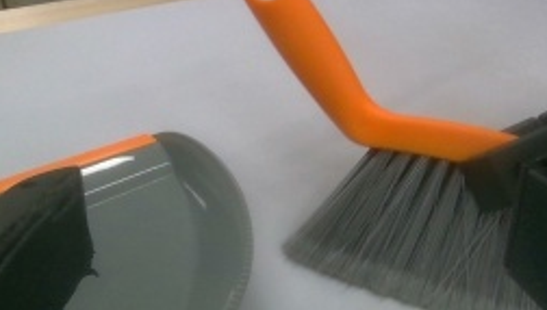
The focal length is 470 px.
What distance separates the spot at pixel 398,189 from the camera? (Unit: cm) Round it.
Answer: Estimated at 21 cm.
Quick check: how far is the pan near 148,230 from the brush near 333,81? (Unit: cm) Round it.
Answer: Estimated: 11 cm.
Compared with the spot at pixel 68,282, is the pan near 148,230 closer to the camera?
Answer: No
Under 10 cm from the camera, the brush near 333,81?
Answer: No
